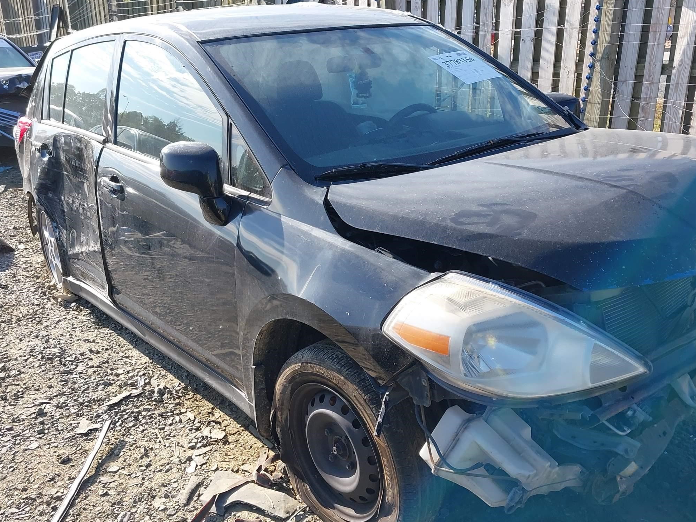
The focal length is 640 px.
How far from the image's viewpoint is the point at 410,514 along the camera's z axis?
209cm

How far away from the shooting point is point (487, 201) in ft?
6.65

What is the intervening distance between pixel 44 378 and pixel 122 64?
6.13 feet

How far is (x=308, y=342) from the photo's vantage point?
2493mm

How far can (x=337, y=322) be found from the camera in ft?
6.79

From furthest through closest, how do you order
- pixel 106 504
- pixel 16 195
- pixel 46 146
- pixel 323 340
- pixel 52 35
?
pixel 16 195 > pixel 52 35 > pixel 46 146 > pixel 106 504 > pixel 323 340

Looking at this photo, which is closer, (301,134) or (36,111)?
(301,134)

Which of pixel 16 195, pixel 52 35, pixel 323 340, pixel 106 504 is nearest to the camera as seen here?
pixel 323 340

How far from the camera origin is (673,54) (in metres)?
5.61

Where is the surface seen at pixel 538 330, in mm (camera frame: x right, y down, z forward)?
(518, 189, 1731)

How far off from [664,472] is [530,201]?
1393mm

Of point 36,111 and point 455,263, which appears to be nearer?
point 455,263

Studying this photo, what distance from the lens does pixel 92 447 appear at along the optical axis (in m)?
3.18

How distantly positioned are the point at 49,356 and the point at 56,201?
0.97 meters

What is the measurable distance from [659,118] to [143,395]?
5.00m

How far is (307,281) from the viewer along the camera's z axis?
219 centimetres

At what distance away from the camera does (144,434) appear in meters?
3.26

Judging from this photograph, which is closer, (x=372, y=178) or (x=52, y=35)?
(x=372, y=178)

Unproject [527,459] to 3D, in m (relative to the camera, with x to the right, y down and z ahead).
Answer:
(0.51, 0.56, 1.79)

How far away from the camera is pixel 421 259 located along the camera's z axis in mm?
2141

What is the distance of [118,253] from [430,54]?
1899mm

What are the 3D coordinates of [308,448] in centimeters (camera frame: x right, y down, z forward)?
(-15, 72, 247)

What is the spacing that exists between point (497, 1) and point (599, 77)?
1.46 metres
